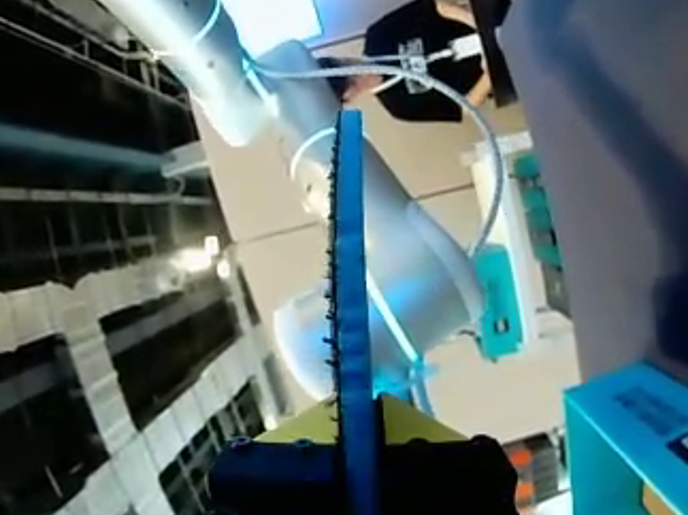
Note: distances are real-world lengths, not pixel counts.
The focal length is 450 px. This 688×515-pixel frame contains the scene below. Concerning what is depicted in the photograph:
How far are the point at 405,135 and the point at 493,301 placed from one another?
903 millimetres

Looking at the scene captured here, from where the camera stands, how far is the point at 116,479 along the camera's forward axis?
4277 mm

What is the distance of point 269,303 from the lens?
2.32 meters

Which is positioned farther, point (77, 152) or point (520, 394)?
point (77, 152)

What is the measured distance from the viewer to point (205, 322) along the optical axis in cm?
660.6

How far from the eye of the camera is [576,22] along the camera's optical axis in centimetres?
50.2

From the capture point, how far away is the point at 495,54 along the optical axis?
3.673 feet

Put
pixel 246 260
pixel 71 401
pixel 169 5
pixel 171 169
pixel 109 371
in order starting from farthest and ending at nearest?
pixel 171 169 > pixel 109 371 > pixel 71 401 > pixel 246 260 > pixel 169 5

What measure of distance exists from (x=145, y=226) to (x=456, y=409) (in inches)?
192.26

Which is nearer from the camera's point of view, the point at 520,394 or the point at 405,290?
the point at 405,290

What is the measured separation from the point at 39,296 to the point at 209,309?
302.3 centimetres

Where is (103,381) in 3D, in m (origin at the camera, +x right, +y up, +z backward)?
(-2.776, -1.477, -4.546)

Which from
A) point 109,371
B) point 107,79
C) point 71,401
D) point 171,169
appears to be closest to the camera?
point 71,401

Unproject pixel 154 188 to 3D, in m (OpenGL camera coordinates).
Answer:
(-2.730, 0.955, -6.016)

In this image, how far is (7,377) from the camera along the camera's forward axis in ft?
11.41

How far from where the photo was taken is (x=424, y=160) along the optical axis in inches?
81.31

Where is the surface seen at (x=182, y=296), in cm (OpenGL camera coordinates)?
(-233.3, -59.1, -620.5)

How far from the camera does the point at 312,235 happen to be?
86.71 inches

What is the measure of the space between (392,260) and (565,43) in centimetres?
47.6

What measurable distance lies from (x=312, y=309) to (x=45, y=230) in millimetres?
5133

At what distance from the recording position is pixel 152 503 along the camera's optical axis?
465.7 cm

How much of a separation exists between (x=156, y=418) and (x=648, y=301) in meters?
5.78

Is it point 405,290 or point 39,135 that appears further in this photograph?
point 39,135
